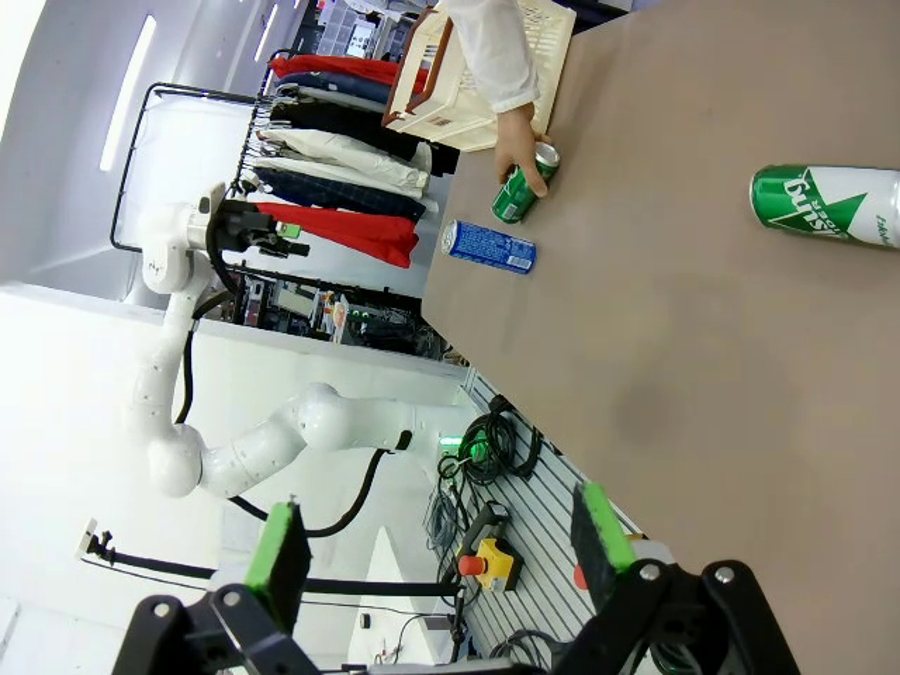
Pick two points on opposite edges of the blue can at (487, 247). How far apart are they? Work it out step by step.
True span ≈ 13.8 cm
Opposite edges: (442, 234), (533, 261)
Span in the image = √((533 − 442)² + (261 − 234)²) = 95 px
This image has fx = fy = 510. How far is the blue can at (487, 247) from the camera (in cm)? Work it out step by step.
Distance from the camera = focal length × true span / span in the image = 510 × 13.8 / 95 = 74.1 cm
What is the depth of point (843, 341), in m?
0.286
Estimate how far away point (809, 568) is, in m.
0.272
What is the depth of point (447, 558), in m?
1.098
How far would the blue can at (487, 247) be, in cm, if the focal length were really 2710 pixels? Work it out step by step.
Distance from the camera = focal length × true span / span in the image = 2710 × 13.8 / 95 = 393.7 cm
